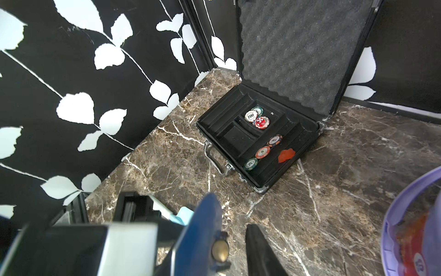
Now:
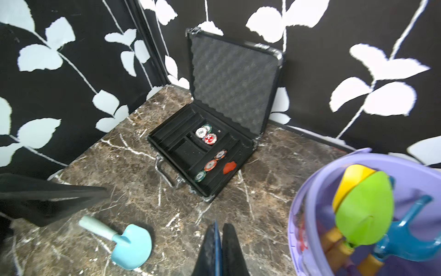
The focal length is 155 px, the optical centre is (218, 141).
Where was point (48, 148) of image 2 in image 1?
[119, 134]
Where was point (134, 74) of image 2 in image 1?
[183, 61]
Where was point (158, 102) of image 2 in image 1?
[205, 88]
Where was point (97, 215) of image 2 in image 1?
[156, 195]
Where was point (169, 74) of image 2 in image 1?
[215, 57]
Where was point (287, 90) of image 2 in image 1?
[374, 52]
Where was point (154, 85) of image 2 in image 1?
[201, 70]
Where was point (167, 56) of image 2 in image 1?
[213, 36]
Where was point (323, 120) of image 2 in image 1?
[440, 88]
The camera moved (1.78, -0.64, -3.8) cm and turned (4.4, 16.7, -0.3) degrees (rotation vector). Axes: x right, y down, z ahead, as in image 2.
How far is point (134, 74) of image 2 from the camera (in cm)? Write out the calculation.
Same point in image 1: (183, 61)
Lens distortion: small, but non-square pixels can throw off triangulation
Depth ≈ 63.9 cm
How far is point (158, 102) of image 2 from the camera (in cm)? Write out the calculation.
Same point in image 1: (205, 88)
Lens distortion: small
Without the rotation = (205, 88) rotated by (-4.4, -16.7, 0.3) degrees = (158, 98)
Disparity in y = 98 - 102 = -4 px, too small to triangulate
Depth ≈ 64.9 cm
